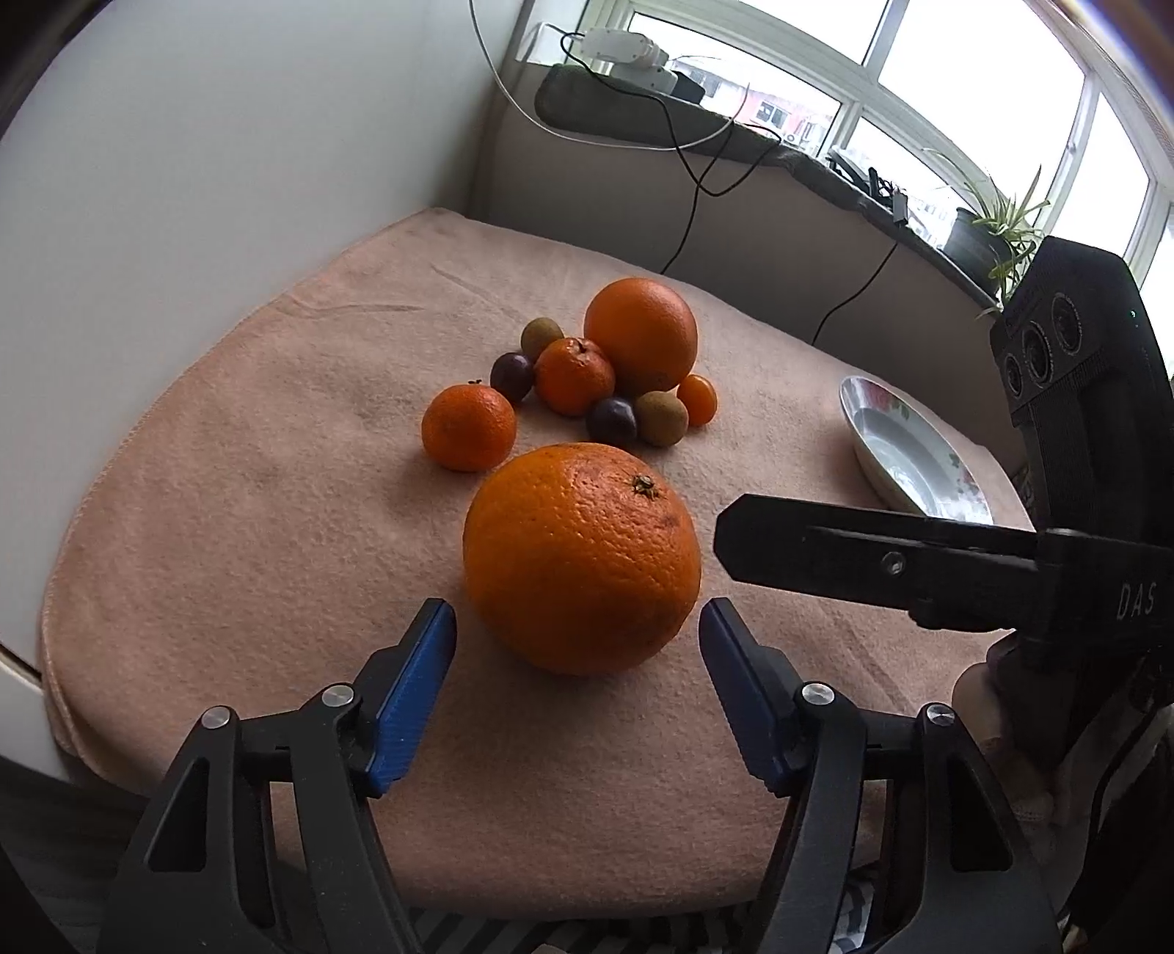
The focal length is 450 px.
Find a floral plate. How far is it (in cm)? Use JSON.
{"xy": [910, 465], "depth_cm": 31.0}
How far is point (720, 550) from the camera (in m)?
0.090
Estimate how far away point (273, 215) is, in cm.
17.0
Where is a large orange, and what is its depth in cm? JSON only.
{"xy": [580, 544], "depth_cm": 10.6}
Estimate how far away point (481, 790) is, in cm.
10.4
